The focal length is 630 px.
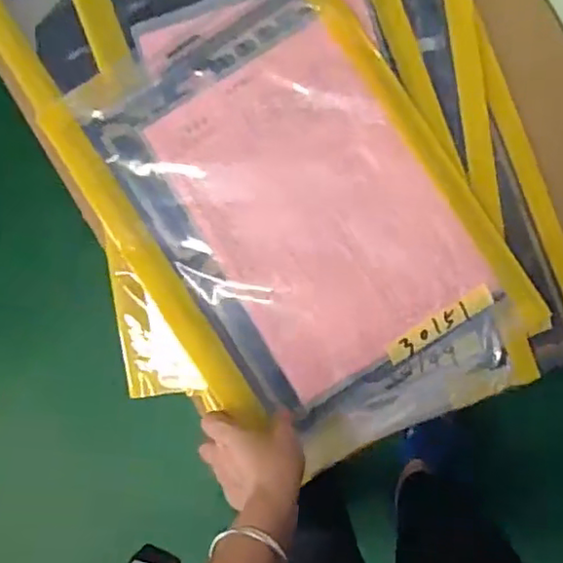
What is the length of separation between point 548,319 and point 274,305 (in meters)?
0.26

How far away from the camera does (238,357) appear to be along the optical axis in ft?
1.92

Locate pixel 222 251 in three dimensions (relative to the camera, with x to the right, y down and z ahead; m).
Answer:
(-0.054, -0.027, 0.594)

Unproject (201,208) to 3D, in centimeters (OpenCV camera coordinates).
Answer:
(-7.5, -6.8, 59.9)

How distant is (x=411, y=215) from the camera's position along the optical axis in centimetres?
57.2

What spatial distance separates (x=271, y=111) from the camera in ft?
1.95

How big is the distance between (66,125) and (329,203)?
10.33 inches

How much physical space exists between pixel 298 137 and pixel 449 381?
267mm

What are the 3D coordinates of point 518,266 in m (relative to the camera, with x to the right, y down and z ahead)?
(0.217, -0.014, 0.559)

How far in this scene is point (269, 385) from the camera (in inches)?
22.75

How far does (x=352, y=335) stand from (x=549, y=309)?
7.33 inches

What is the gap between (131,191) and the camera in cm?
60.5

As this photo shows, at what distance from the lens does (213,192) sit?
59.8cm

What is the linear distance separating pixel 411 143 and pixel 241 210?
17.0cm

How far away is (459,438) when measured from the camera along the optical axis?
109.8cm

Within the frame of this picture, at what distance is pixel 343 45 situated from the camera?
1.894 feet

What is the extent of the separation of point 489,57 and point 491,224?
15.0cm

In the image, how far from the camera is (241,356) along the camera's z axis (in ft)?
1.92
